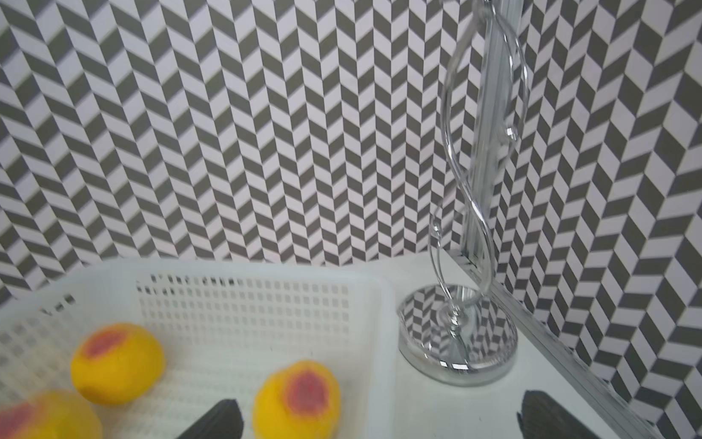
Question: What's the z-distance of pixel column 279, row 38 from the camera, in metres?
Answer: It's roughly 0.373 metres from the lens.

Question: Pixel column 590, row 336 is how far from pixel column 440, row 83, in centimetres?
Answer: My estimate is 35.9 centimetres.

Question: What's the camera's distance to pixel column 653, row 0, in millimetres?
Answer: Around 250 millimetres.

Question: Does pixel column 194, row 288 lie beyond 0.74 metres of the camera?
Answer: no

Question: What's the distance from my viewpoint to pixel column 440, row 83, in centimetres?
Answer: The depth is 43.1 centimetres.

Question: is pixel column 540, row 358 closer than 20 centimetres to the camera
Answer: no

